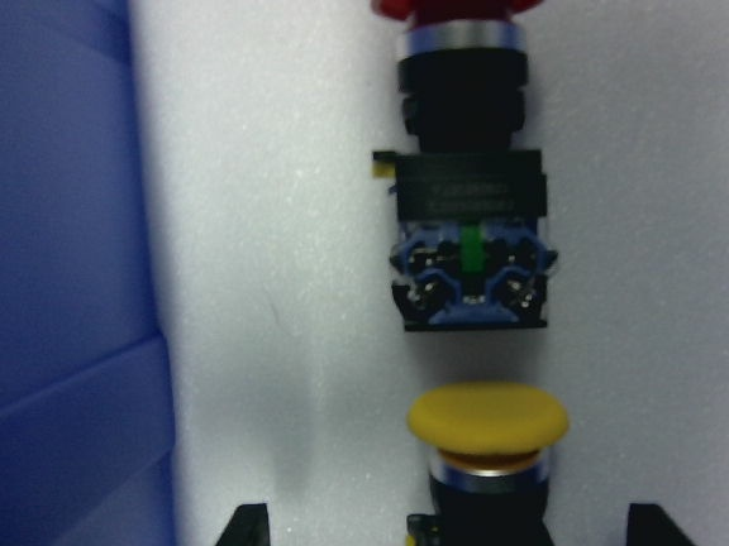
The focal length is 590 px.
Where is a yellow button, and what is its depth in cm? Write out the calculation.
Location: (476, 417)
Edges: (408, 418), (567, 418)
Size in pixels = 567 - 408 = 159 px
Actual size ≈ 3.9 cm
Distance from the camera = focal length · actual size / size in pixels = 590 · 3.9 / 159 = 14.5 cm
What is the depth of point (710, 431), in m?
0.164
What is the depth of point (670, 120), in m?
0.152
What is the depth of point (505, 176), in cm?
13.0
